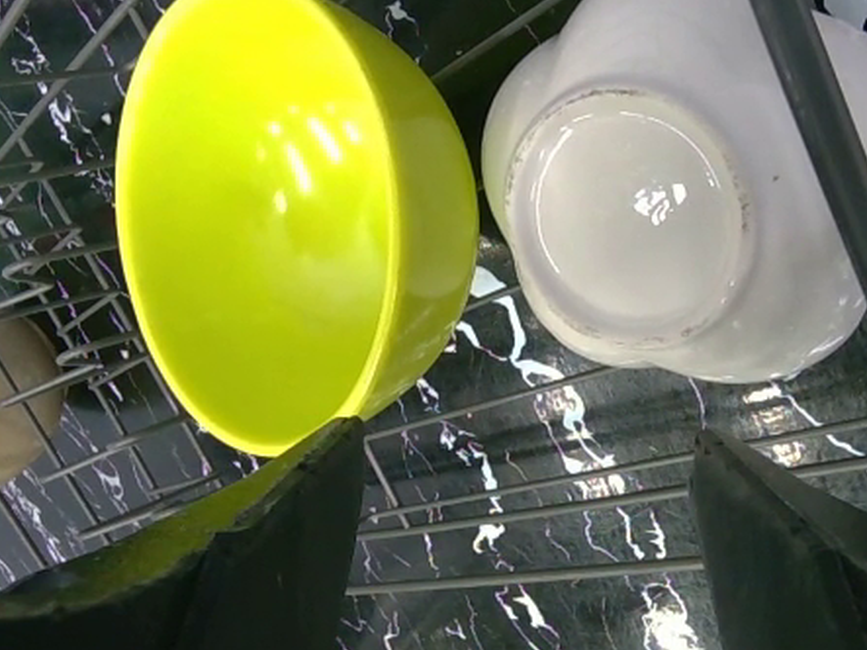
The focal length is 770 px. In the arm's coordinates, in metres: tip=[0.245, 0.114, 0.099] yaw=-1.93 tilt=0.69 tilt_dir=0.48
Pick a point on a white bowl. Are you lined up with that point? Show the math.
White bowl: pixel (650, 185)
Where the gripper would land if lowered vertically: (687, 298)
Gap right in the image ≈ 0.014 m (measured parallel to the ground, though from here the point appears left of the landing spot)
Gap up in the image ≈ 0.047 m
Image right, in the arm's axes = (cos(yaw), sin(yaw)) = (cos(-1.93), sin(-1.93)) = (-0.352, -0.936)
Image up, in the arm's axes = (-sin(yaw), cos(yaw)) = (0.936, -0.352)
Move = gap right × image right + gap up × image up = 0.014 × (-0.352, -0.936) + 0.047 × (0.936, -0.352) = (0.039, -0.030) m
New position = tip + move = (0.245, 0.114) + (0.039, -0.030) = (0.284, 0.084) m
Distance to move = √(0.039² + (-0.030)²) = 0.049 m
Lined up (within 0.02 m)? 0.049 ≥ 0.02, so no
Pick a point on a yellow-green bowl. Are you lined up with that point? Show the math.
Yellow-green bowl: pixel (298, 224)
Where the gripper would land if lowered vertically: (687, 298)
Gap right in the image ≈ -0.098 m
Gap up in the image ≈ 0.021 m
Image right, in the arm's axes = (cos(yaw), sin(yaw)) = (cos(-1.93), sin(-1.93)) = (-0.352, -0.936)
Image up, in the arm's axes = (-sin(yaw), cos(yaw)) = (0.936, -0.352)
Move = gap right × image right + gap up × image up = -0.098 × (-0.352, -0.936) + 0.021 × (0.936, -0.352) = (0.054, 0.084) m
New position = tip + move = (0.245, 0.114) + (0.054, 0.084) = (0.299, 0.198) m
Distance to move = √(0.054² + 0.084²) = 0.100 m
Lined up (within 0.02 m)? 0.100 ≥ 0.02, so no
